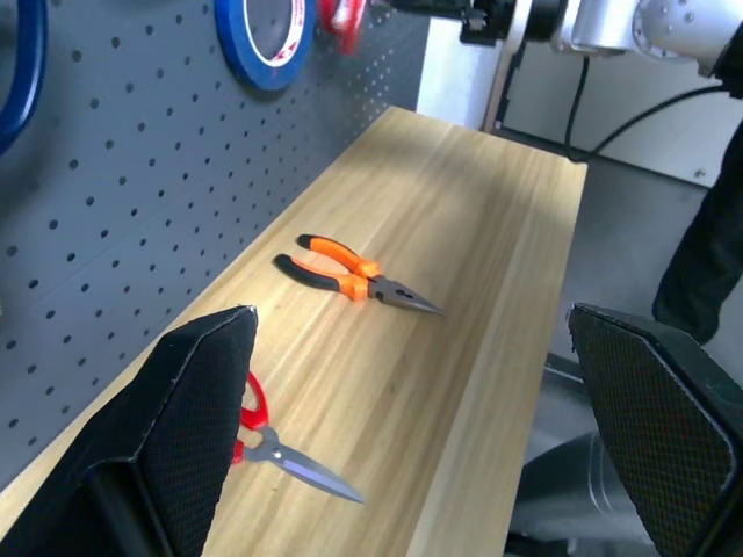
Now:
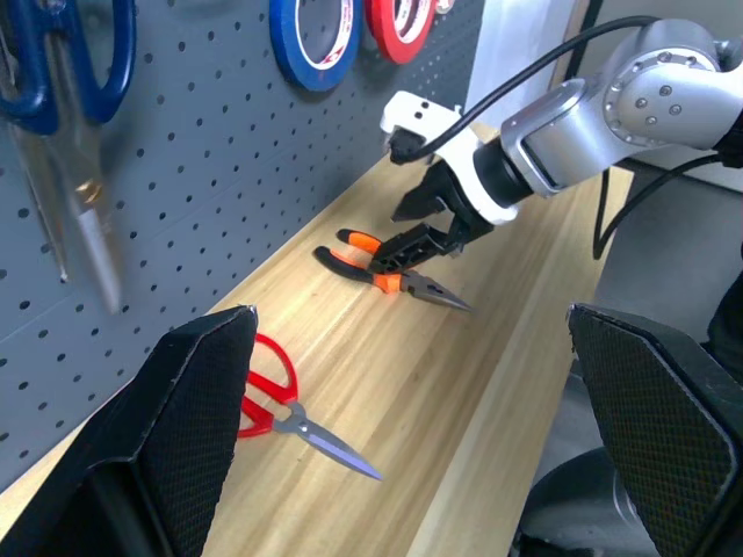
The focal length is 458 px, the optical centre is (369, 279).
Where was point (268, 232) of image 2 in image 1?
[224, 242]
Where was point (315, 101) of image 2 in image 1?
[268, 100]
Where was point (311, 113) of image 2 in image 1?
[264, 113]
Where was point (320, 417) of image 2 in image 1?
[294, 440]
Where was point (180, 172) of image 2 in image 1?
[122, 183]
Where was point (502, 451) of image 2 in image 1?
[485, 459]
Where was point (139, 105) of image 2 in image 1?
[69, 110]
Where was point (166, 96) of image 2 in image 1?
[101, 99]
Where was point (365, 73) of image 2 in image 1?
[318, 69]
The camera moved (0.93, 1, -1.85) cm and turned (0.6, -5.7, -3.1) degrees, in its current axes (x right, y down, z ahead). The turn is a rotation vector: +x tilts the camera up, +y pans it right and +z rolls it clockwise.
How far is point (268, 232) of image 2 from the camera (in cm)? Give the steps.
In image 1: (224, 242)
Lens distortion: small
With the camera's turn undone = (224, 242) rotated by (-0.6, 5.7, 3.1) degrees = (275, 241)
Shift in y = 241 - 232 = 9 px, too small to triangulate
Estimated depth: about 41.6 cm
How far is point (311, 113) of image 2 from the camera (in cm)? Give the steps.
In image 1: (264, 113)
Lens distortion: small
With the camera's turn undone = (264, 113) rotated by (-0.6, 5.7, 3.1) degrees = (320, 117)
Shift in x = 320 - 311 = 9 px, too small to triangulate
Estimated depth: about 40.0 cm
